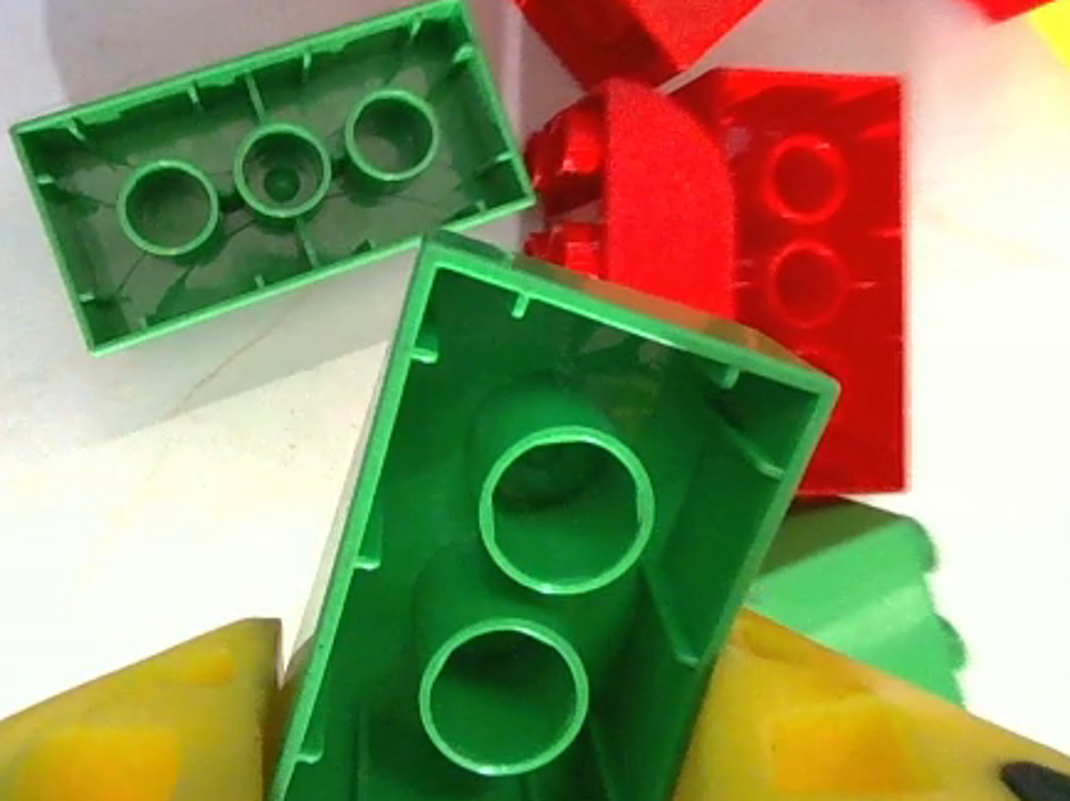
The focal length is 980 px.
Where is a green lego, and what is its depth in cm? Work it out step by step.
Pixel: (208, 191)
Edge pixels: (53, 241), (495, 91)
Size in pixels = sqrt((495 - 53)^2 + (241 - 91)^2) = 467 px
True size: about 6.3 cm
Distance from the camera = focal length * true size / size in pixels = 980 * 6.3 / 467 = 13.2 cm
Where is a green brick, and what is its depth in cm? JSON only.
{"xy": [843, 569], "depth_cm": 13.5}
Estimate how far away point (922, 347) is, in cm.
17.3
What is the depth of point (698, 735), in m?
0.071
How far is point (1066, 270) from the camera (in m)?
0.179
